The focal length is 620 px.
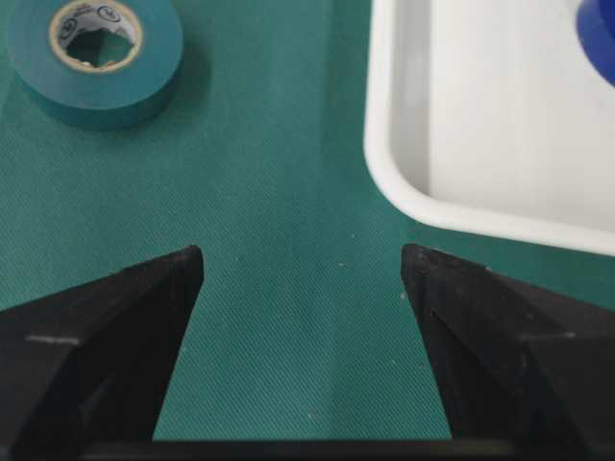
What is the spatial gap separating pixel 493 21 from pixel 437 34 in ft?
0.11

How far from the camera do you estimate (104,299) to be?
0.354 ft

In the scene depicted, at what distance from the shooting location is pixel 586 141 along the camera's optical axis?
31.4cm

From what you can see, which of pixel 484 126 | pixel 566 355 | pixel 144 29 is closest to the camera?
pixel 566 355

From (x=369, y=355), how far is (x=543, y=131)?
0.15m

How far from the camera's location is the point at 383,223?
0.28 meters

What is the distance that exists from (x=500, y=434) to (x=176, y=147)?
0.20 m

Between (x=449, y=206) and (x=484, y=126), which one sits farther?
(x=484, y=126)

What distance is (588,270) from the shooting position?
0.961 feet

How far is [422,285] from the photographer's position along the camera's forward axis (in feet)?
0.46

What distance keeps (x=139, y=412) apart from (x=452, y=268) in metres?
0.07

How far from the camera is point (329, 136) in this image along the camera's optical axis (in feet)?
0.94

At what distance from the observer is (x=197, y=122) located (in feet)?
0.91

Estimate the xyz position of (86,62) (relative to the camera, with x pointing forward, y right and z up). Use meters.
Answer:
(0.256, -0.089, 0.073)

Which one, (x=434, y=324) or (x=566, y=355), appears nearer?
(x=566, y=355)

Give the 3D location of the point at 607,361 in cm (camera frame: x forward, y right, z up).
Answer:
(8.1, 3.9, -1.6)

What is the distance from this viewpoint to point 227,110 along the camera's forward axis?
0.28 meters

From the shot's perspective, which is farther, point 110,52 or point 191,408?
point 110,52

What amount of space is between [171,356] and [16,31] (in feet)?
0.61

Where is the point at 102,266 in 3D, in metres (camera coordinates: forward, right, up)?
(0.247, -0.080, -0.011)

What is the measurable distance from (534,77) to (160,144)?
0.19 metres

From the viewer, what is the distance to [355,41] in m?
0.31

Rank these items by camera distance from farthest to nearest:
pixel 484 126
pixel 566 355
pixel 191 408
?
pixel 484 126
pixel 191 408
pixel 566 355
